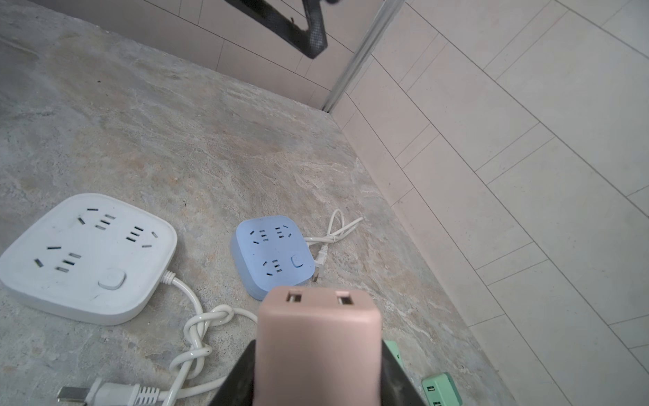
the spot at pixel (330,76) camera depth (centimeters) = 78
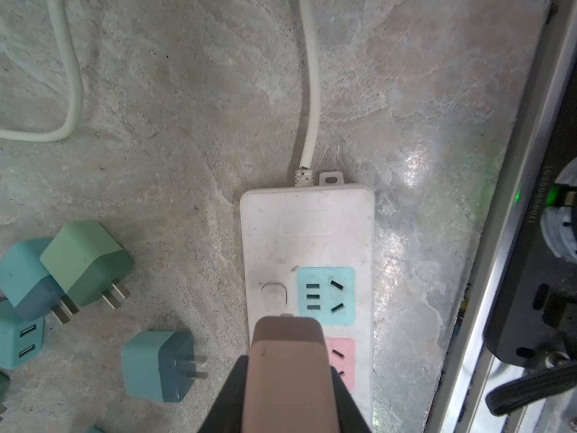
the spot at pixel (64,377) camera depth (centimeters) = 20
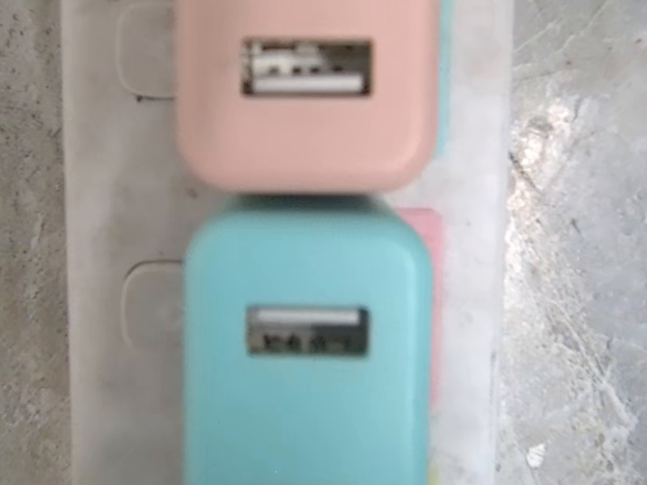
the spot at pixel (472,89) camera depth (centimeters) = 10
